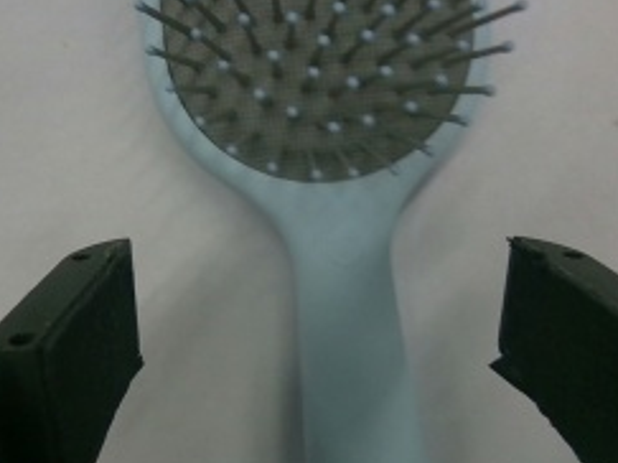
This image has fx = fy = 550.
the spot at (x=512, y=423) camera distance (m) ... 0.140
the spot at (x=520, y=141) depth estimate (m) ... 0.138
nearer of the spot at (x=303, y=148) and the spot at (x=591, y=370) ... spot at (x=591, y=370)
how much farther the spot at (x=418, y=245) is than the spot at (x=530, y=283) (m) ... 0.048
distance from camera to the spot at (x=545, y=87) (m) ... 0.138
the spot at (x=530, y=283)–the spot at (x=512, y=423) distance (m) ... 0.066
